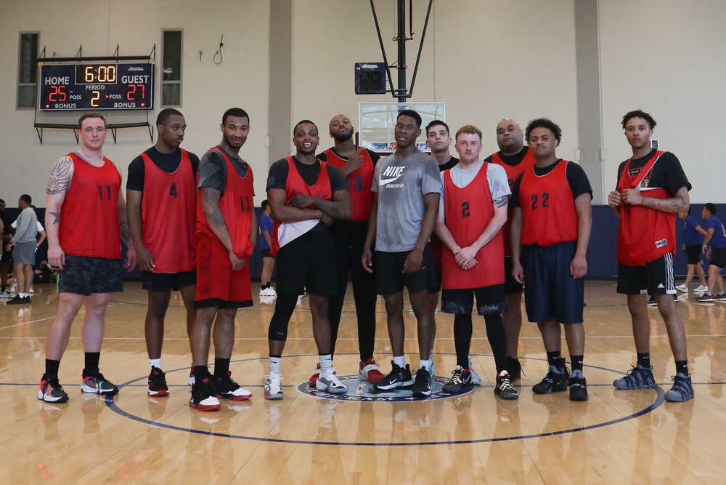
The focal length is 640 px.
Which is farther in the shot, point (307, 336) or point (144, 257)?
point (307, 336)

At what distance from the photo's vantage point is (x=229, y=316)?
13.4ft

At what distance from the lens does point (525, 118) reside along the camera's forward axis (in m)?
15.1

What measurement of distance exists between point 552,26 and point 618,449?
14.0m

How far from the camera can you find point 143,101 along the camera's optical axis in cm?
1495

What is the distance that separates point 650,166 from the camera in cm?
427

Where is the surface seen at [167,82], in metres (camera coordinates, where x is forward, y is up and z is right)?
(15.42, 3.87, -4.74)

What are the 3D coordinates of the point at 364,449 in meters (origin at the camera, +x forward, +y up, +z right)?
(3.02, -0.98, 0.01)

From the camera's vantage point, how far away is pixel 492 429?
131 inches

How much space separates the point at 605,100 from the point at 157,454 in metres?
14.6

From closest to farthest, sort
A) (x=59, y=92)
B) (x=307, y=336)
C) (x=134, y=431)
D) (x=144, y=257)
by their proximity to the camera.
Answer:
(x=134, y=431), (x=144, y=257), (x=307, y=336), (x=59, y=92)

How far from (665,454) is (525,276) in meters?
1.55

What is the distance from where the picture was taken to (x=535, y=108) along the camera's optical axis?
596 inches

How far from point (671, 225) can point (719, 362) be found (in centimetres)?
166

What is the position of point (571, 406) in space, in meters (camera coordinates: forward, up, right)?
(3.82, -0.98, 1.25)

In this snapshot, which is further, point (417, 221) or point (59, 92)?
point (59, 92)

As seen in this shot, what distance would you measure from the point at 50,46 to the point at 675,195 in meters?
15.6

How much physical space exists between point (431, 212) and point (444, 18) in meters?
12.3

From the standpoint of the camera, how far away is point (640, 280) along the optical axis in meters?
4.26

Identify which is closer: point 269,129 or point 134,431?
point 134,431

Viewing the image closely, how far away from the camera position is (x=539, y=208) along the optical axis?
4.14m

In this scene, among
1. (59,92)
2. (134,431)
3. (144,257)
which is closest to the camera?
(134,431)

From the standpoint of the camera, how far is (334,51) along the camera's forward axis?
1528cm
